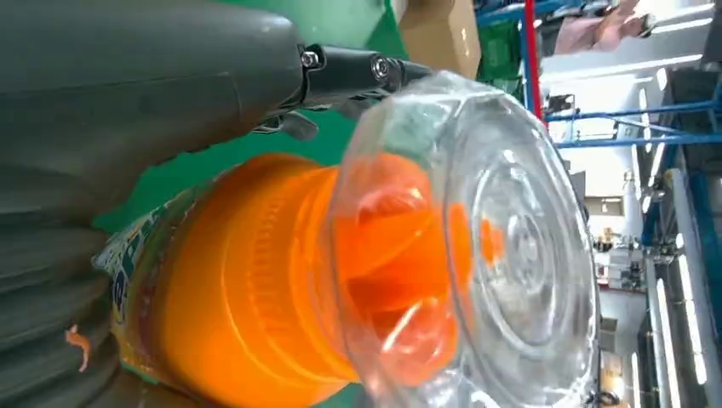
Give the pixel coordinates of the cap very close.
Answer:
(476, 246)

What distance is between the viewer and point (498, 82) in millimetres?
2562
